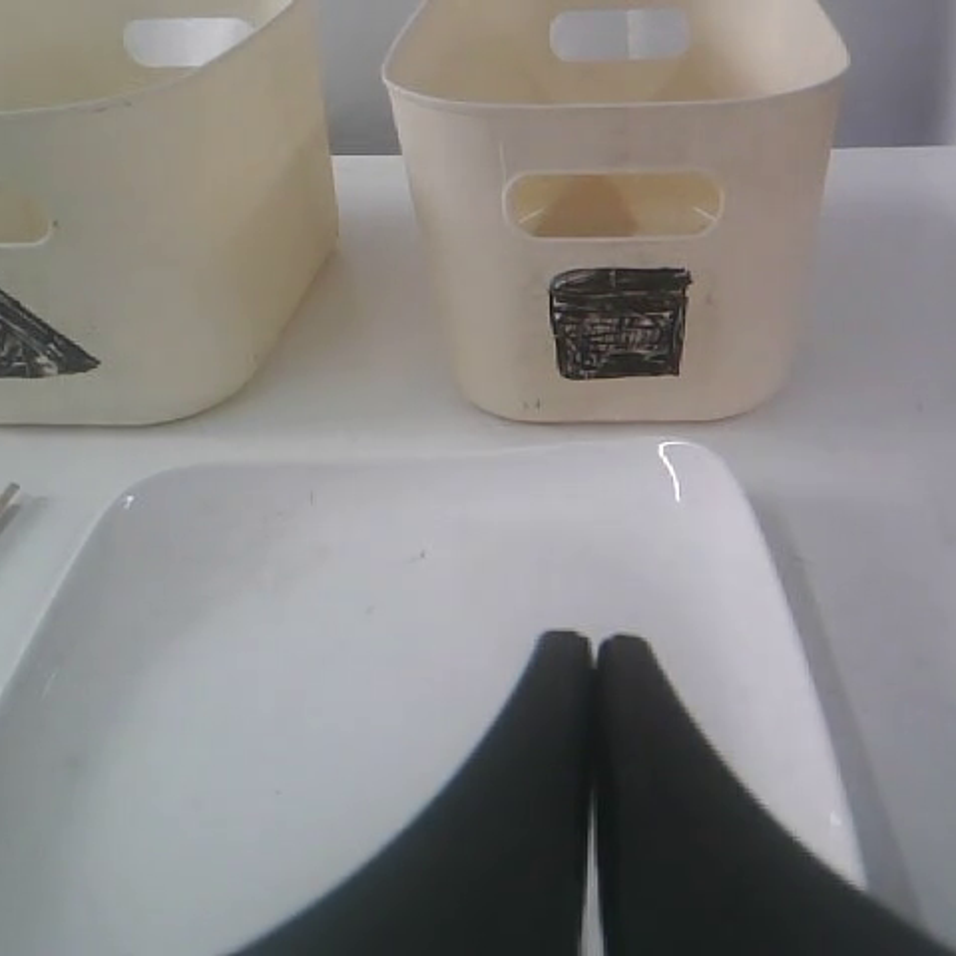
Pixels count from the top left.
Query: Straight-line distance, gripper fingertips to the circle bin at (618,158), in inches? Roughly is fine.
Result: 10
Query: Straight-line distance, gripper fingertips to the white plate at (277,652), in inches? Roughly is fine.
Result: 10
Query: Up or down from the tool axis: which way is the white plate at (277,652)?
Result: down
